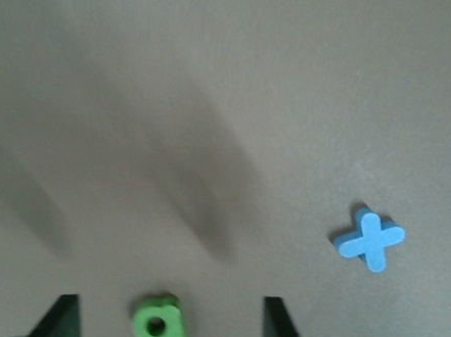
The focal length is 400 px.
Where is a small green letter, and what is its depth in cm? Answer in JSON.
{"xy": [159, 329], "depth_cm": 20.0}
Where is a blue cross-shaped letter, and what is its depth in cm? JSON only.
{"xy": [368, 242], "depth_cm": 17.8}
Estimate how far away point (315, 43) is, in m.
0.161
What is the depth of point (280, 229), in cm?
18.4
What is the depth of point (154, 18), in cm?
16.1
